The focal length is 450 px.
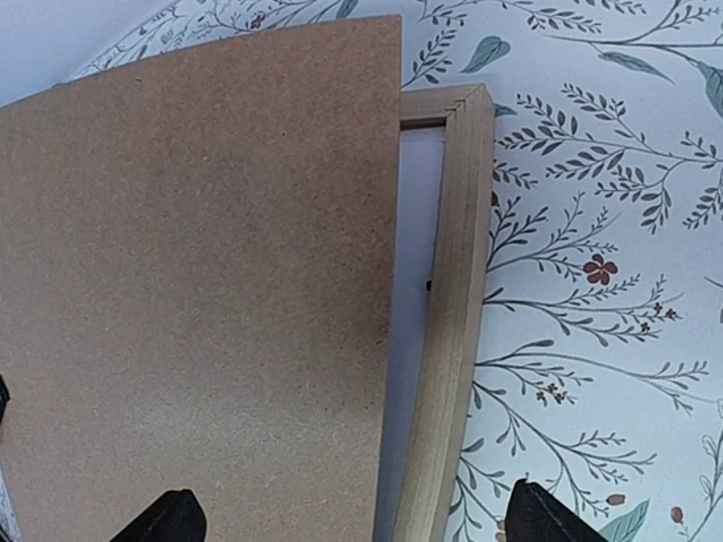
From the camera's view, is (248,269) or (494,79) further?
(494,79)

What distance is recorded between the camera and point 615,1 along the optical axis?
0.193 m

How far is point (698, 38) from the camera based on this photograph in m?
0.169

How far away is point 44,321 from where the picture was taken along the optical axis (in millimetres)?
206

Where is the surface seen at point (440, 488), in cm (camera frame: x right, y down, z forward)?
(3.4, 9.2, 17.4)

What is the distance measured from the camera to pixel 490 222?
20.9cm

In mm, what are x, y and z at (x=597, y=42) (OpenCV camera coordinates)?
(126, -122, 197)

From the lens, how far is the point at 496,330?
0.200 metres

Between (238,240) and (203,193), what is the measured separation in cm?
2.6

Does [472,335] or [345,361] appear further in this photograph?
[472,335]

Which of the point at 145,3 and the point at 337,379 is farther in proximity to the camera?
the point at 145,3

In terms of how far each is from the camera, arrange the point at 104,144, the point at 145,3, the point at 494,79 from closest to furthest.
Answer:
the point at 104,144 < the point at 494,79 < the point at 145,3

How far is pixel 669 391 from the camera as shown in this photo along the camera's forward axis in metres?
0.157

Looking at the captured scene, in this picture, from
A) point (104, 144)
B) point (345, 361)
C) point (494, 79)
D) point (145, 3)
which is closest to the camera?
point (345, 361)

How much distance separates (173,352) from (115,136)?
0.105 meters

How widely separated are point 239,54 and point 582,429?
0.219 metres

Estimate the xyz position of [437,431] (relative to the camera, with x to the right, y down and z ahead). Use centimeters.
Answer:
(3.2, 6.7, 17.9)

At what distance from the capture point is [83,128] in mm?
185

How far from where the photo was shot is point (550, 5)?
212 millimetres

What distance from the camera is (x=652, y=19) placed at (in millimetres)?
182

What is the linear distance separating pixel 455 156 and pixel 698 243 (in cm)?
11.9

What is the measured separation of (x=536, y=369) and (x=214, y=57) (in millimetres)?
198

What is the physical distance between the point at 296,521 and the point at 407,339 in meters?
0.095
